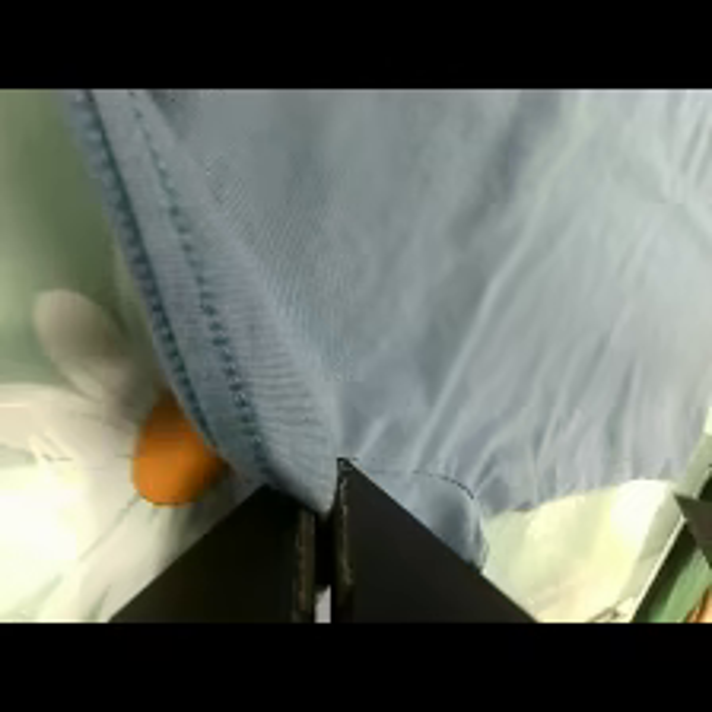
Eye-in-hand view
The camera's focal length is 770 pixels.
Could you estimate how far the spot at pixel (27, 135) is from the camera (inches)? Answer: 5.1
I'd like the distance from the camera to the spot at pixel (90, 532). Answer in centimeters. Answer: 17.4
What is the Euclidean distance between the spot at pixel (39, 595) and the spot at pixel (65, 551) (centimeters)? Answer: 1.1
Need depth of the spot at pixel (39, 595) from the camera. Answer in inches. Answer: 6.7
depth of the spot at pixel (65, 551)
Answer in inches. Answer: 6.7
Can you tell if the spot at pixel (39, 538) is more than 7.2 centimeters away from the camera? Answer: yes
